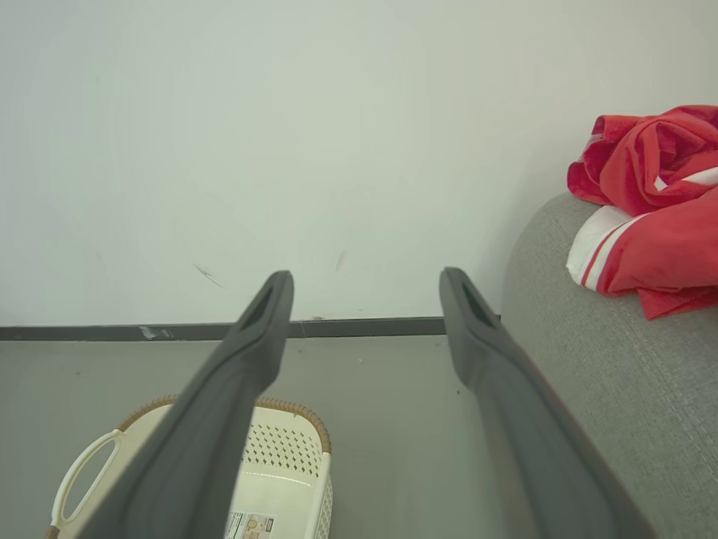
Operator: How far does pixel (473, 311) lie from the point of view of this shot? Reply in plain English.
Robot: The camera is separated from pixel (473, 311) by 0.093 m.
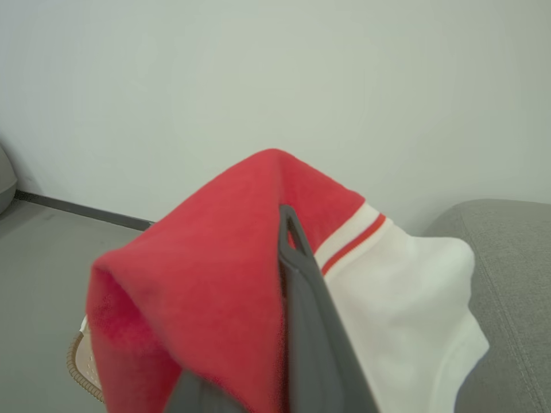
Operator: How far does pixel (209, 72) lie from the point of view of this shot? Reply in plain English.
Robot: The camera is separated from pixel (209, 72) by 0.560 m.
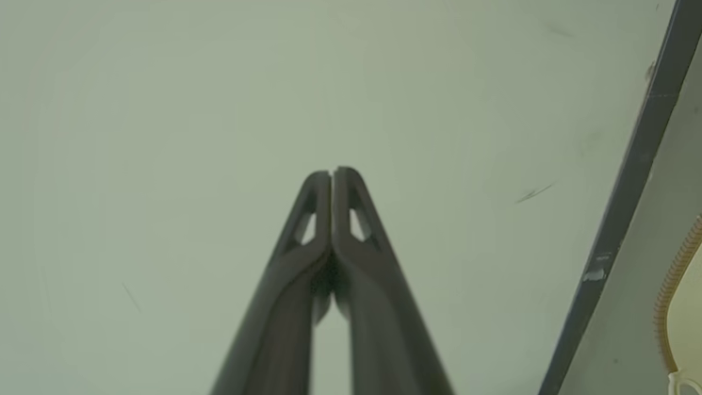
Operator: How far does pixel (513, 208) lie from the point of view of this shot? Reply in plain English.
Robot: The camera is separated from pixel (513, 208) by 0.725 m.
